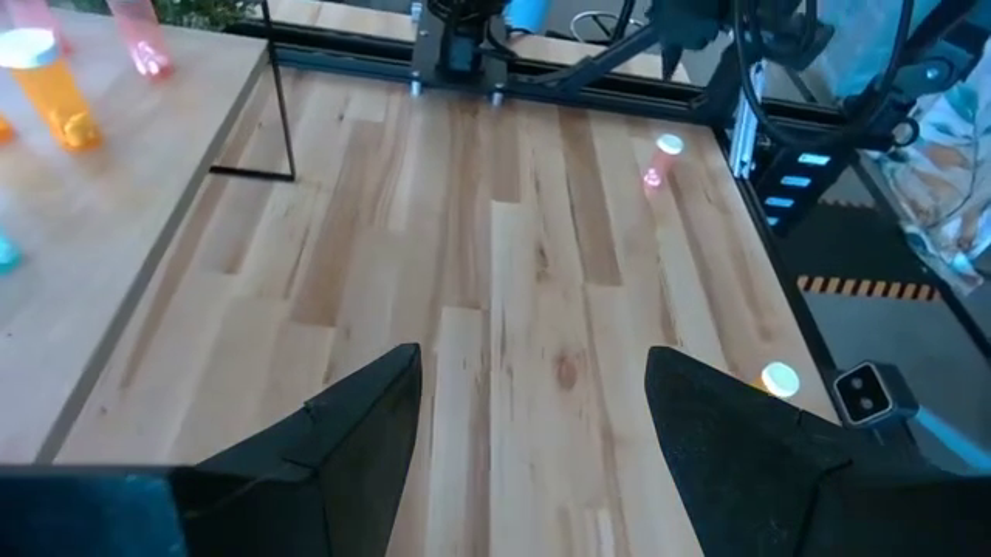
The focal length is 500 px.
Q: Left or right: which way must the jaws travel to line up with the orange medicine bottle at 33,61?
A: left
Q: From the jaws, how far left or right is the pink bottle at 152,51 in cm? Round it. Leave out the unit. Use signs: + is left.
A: 25
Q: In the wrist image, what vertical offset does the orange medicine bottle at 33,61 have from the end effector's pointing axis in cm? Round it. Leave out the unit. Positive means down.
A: -8
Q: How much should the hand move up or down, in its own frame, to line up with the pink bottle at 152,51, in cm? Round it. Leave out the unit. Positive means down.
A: -9
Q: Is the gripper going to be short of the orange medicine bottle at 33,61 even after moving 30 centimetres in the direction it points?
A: No
